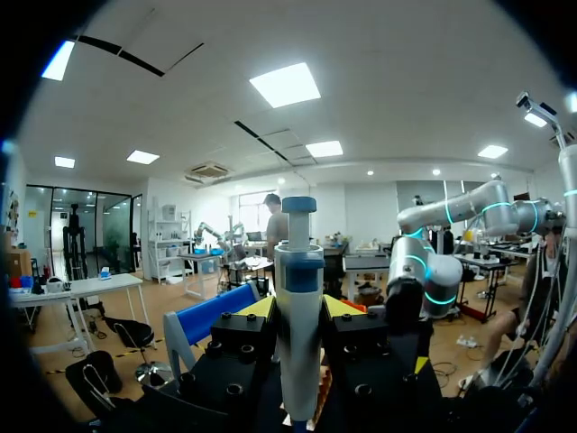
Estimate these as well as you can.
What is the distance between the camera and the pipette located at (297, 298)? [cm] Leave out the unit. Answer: 9.4
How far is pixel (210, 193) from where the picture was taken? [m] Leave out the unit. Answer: 5.538
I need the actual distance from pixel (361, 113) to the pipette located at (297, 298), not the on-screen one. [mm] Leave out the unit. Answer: 2655
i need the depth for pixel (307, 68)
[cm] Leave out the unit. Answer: 128.7
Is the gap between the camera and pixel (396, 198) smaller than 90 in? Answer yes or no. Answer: no
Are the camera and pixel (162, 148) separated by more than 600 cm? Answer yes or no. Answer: no
